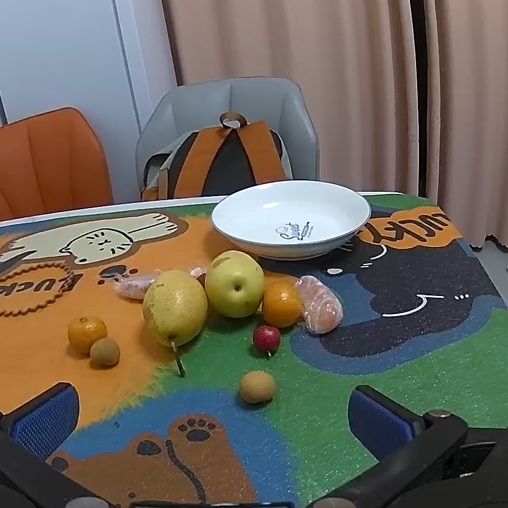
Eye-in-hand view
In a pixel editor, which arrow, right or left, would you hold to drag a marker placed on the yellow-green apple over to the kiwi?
Left.
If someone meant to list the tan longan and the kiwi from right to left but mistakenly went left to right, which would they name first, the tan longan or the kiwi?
The kiwi.
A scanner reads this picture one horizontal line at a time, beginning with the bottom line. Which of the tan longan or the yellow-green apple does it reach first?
The tan longan.
